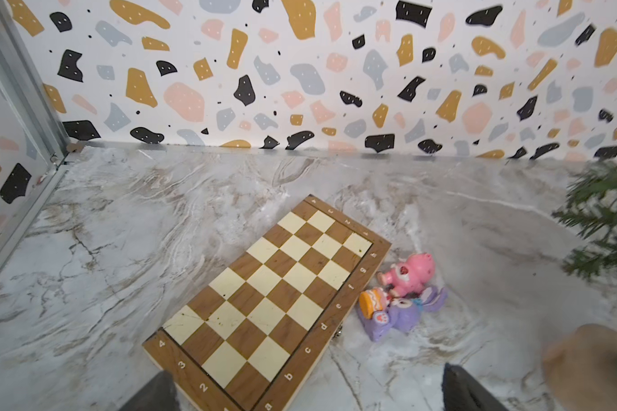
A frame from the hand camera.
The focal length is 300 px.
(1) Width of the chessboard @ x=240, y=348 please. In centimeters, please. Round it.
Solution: 12 cm
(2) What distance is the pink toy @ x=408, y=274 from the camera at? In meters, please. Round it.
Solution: 0.33 m from the camera.
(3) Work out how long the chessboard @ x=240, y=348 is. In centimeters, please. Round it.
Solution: Roughly 24 cm at its longest.
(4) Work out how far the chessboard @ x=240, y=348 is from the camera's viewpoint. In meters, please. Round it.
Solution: Close to 0.26 m.
